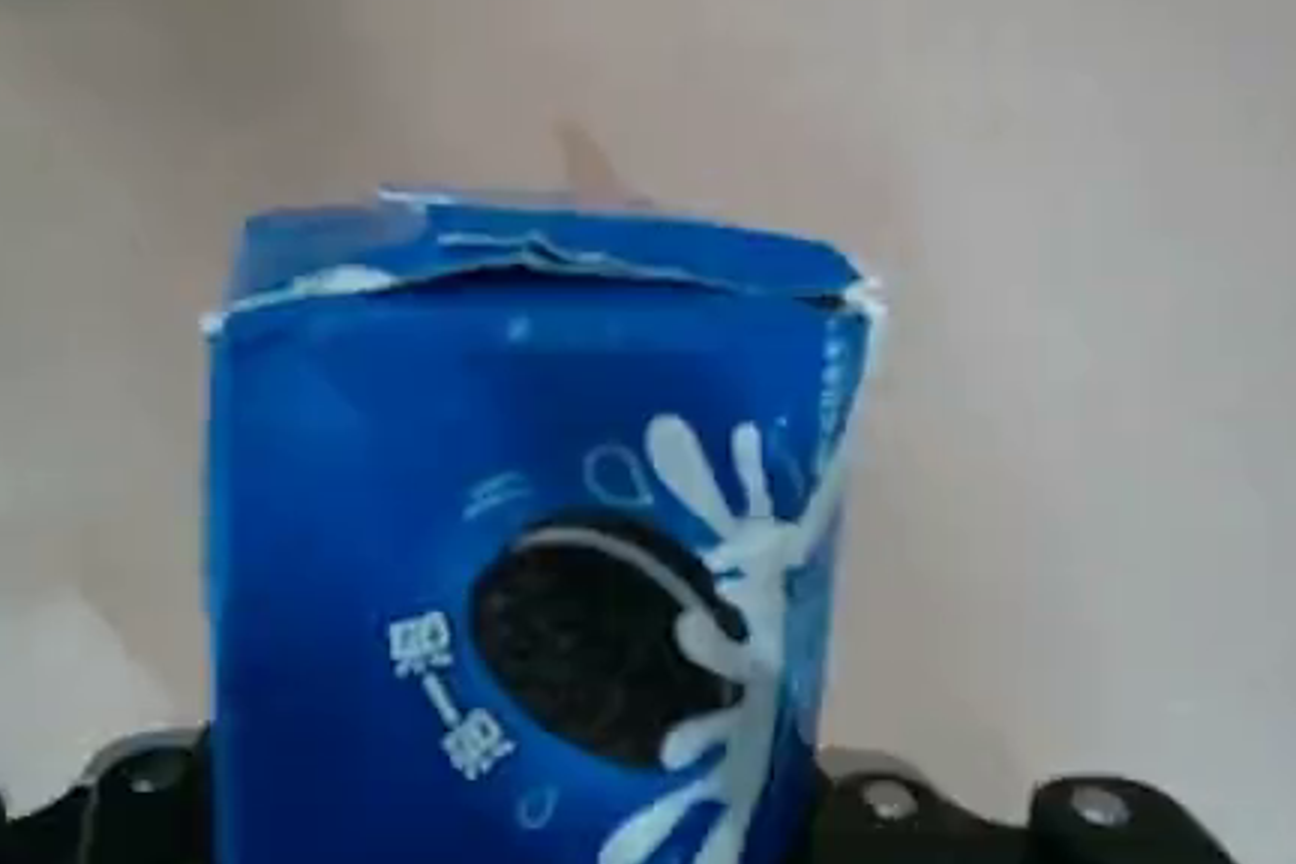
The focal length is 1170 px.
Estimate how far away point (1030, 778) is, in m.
0.670
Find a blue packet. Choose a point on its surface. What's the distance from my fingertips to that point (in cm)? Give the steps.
Where the fingertips would meet: at (501, 670), depth ≈ 15.6 cm
Blue packet: at (529, 442), depth ≈ 8.1 cm
Forward = object depth − fingertip depth = 8.1 − 15.6 = -7.5 cm
Right of the fingertips ≈ 0.6 cm
Down from the fingertips ≈ -4.0 cm
Distance = √(forward² + right² + down²) = √((-7.5)² + 0.6² + (-4.0)²) = 8.5 cm
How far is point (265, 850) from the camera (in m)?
0.087
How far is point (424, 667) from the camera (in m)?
0.084
